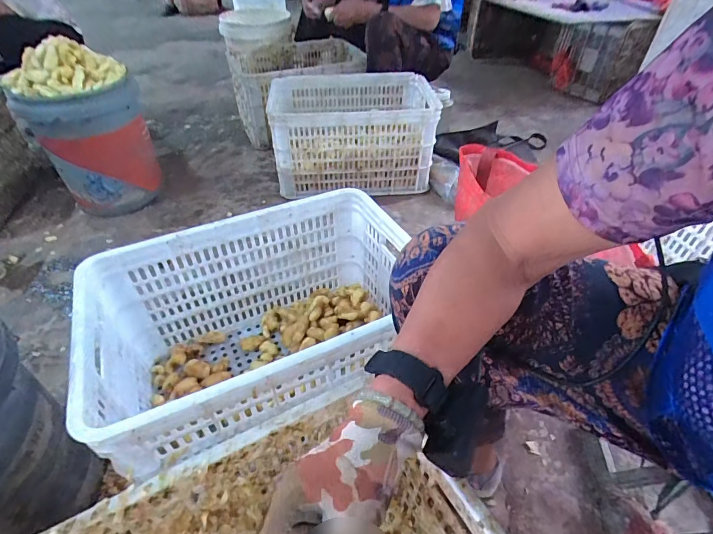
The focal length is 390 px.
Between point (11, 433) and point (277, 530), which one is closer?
point (277, 530)

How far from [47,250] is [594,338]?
4.170 ft

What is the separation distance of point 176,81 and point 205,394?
194.1cm

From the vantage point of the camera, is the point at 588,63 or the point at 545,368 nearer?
the point at 545,368

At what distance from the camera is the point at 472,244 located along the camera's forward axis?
33.1cm

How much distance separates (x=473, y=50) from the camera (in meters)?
2.48

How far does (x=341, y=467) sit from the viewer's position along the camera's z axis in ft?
0.80

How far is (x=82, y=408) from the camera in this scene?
0.45m

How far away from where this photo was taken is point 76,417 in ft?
1.43

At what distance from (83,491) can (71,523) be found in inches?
10.86

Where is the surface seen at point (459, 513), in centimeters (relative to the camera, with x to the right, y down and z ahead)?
(10.3, 24.7, 39.1)

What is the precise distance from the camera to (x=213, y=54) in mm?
2098

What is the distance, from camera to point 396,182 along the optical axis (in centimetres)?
126.3

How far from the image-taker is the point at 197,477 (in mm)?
406

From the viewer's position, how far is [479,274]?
12.51 inches

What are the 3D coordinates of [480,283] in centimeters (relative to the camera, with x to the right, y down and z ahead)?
(10.1, 1.4, 31.7)

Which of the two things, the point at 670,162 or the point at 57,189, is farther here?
the point at 57,189

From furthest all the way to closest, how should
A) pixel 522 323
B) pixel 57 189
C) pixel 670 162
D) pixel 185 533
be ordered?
pixel 57 189
pixel 185 533
pixel 522 323
pixel 670 162

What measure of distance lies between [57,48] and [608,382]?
4.293 ft

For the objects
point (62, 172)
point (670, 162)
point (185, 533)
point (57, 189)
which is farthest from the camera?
point (57, 189)

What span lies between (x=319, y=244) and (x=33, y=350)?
2.136ft

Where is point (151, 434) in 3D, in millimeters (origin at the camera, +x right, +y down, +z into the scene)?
(-244, 200, 464)

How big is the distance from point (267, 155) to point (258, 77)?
0.829 feet
